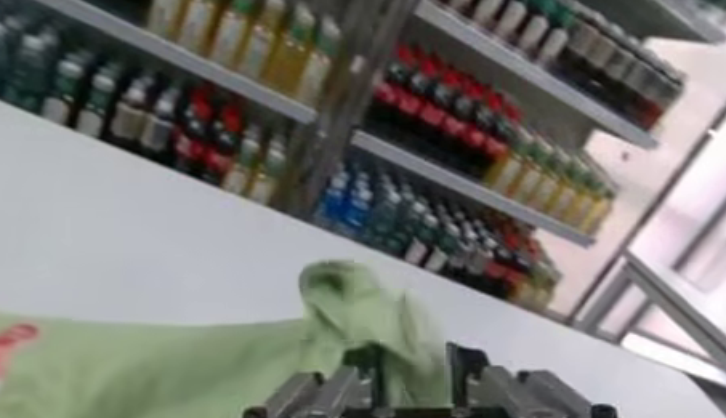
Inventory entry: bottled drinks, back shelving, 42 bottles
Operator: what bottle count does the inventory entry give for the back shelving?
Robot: 42 bottles
Operator: distance between the surface at x=515, y=284 and the light green shirt seen at x=108, y=409?
Robot: About 1.54 meters, straight-line.
Operator: What depth does the camera see the light green shirt seen at x=108, y=409 at?
Robot: Its depth is about 0.26 meters.
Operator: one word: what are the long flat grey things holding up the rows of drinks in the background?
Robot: Shelves
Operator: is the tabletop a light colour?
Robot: Yes, it's white
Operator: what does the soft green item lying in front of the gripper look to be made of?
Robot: Cloth, some kind of fabric
